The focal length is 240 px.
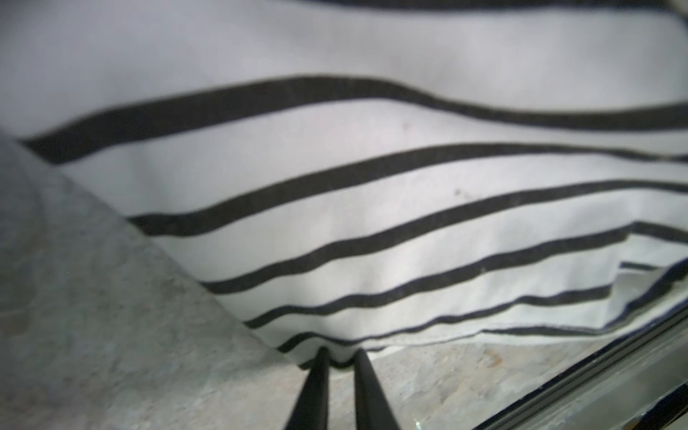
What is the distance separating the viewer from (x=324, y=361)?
8.3 cm

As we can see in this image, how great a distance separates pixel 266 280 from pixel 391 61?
0.060m

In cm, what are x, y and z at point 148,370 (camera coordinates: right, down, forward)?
(-6.4, 4.7, 8.0)

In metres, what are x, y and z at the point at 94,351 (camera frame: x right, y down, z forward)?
(-0.072, 0.036, 0.071)

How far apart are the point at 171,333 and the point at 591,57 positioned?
0.125 m

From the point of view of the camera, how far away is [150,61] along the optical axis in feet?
0.144

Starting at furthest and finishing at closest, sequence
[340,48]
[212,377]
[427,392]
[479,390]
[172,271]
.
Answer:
1. [479,390]
2. [427,392]
3. [212,377]
4. [172,271]
5. [340,48]

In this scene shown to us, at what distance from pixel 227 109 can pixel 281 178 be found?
16mm

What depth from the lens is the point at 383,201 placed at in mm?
58

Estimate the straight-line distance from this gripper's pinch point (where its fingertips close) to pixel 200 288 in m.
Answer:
0.056

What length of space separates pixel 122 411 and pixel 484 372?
19.6 centimetres

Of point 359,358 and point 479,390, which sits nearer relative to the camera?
point 359,358

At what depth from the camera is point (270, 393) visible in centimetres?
10.5

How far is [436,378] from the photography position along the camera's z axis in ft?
0.483

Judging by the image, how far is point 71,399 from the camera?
0.076 m

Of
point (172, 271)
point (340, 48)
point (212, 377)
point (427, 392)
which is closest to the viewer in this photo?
point (340, 48)

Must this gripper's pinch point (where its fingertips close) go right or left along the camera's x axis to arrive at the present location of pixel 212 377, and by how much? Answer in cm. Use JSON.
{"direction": "left", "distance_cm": 4.7}

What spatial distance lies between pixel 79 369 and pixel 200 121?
0.082m

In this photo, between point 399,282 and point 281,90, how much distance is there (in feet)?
0.201

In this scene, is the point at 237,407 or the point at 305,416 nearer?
the point at 305,416

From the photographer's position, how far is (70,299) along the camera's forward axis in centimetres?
6.2

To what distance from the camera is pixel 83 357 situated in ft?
0.231

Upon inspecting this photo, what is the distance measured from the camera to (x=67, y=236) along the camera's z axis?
0.182 feet

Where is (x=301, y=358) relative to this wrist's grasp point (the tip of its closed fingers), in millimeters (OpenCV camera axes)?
(-13, -2, -3)

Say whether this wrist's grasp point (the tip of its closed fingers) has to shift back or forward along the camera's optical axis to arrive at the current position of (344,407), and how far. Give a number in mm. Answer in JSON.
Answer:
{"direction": "forward", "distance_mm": 35}

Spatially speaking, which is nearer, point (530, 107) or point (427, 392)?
point (530, 107)

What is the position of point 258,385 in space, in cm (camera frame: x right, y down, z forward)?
(-3.4, 6.4, 10.0)
